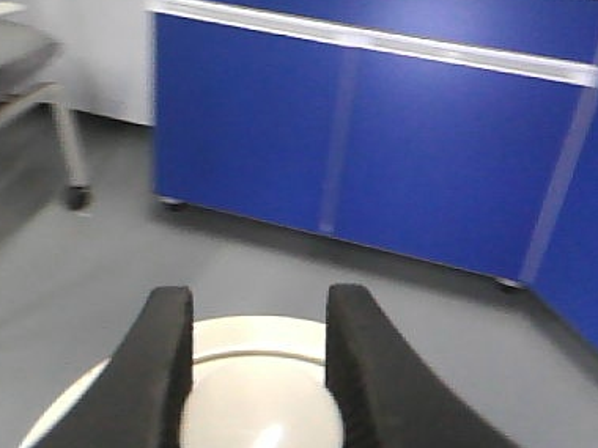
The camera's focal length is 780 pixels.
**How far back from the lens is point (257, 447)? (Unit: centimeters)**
About 10.3 cm.

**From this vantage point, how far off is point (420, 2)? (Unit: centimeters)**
Looks like 128.8 cm.

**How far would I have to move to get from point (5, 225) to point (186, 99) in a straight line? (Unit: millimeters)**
approx 545 mm

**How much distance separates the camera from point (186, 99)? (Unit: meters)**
Somewhere near 1.531 m.

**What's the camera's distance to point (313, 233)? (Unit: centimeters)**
Maybe 164.9 cm.

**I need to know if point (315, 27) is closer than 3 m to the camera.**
Yes

